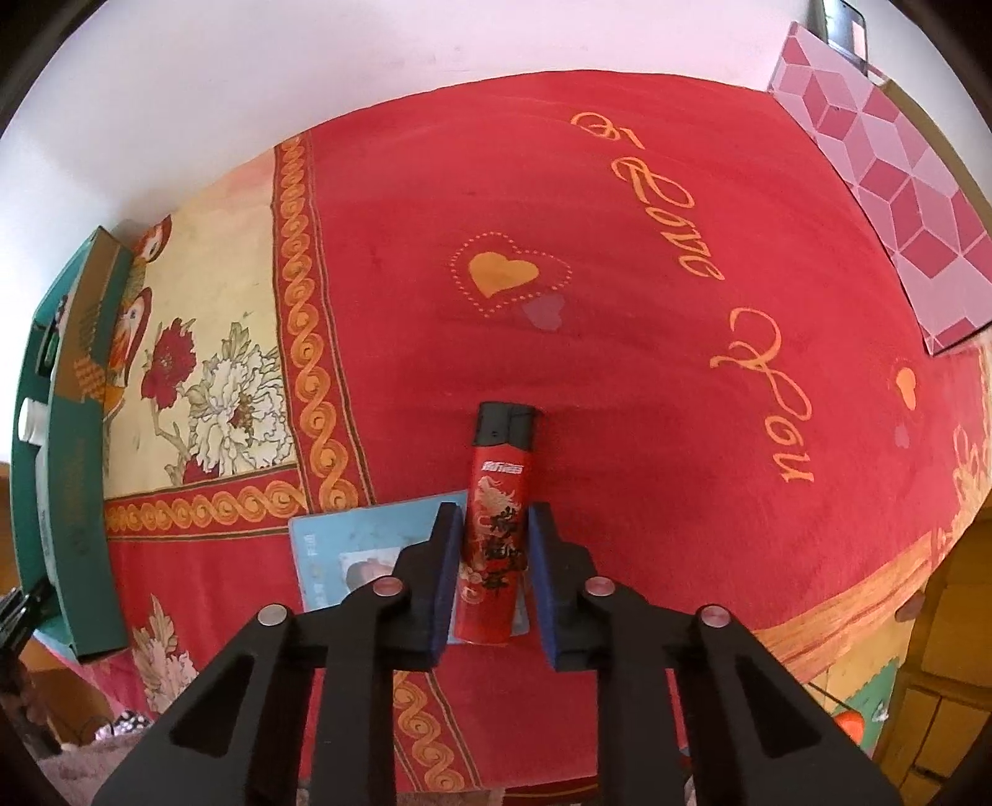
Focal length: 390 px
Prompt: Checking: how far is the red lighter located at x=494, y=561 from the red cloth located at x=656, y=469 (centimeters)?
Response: 6.6 centimeters

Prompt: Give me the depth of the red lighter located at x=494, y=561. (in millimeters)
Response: 107 millimeters

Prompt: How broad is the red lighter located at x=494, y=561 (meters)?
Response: 0.017 meters

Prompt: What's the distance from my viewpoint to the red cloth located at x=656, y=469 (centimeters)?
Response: 12.8 centimeters

